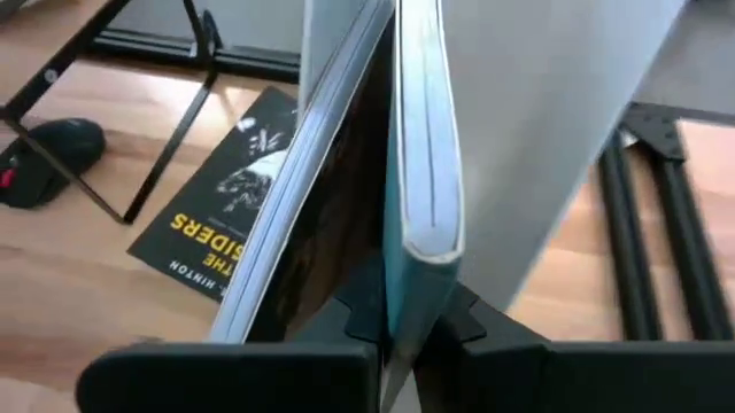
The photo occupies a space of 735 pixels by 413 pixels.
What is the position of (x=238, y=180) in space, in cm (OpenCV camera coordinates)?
(-11.3, -2.3, 32.9)

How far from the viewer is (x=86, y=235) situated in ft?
1.085

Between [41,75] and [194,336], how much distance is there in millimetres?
202

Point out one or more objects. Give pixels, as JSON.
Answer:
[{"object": "teal book", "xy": [424, 172]}]

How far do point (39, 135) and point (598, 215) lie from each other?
0.522m

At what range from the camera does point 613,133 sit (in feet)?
1.222

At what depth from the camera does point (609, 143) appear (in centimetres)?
36.7

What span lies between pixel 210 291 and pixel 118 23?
0.392 m

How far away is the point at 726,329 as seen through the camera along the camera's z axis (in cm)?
28.0

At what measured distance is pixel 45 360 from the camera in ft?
0.915

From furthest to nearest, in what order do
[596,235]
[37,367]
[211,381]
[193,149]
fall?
[193,149]
[596,235]
[37,367]
[211,381]

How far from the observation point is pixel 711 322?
11.07 inches

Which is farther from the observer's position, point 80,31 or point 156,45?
point 156,45

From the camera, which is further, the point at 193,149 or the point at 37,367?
the point at 193,149

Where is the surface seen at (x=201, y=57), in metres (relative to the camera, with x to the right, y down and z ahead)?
(-0.186, -0.169, 0.419)

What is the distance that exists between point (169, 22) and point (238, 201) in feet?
0.987

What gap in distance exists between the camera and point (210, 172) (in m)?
0.332

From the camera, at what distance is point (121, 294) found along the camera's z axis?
0.305 m
